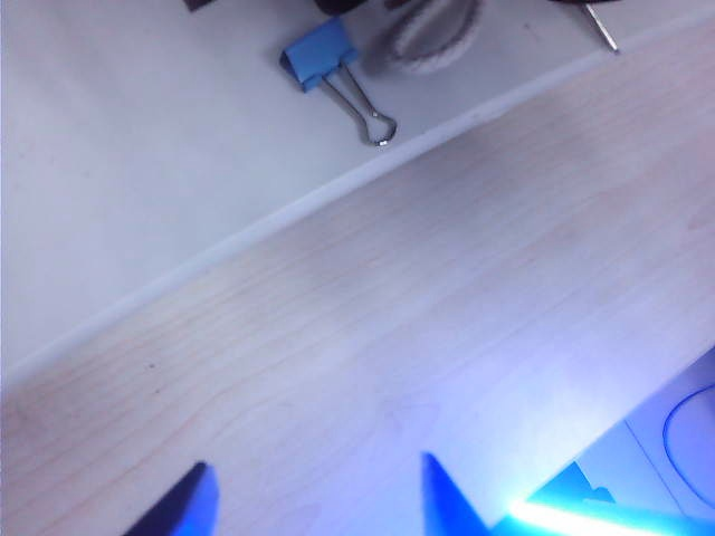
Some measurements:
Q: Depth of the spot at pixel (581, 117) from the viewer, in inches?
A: The depth is 11.1 in.
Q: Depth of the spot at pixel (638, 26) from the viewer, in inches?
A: The depth is 8.9 in.
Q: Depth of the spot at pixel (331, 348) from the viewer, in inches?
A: The depth is 9.1 in.
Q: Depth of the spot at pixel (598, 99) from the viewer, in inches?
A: The depth is 11.3 in.
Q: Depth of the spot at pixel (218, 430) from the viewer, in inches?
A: The depth is 8.5 in.
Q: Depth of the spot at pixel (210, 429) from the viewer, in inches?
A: The depth is 8.5 in.
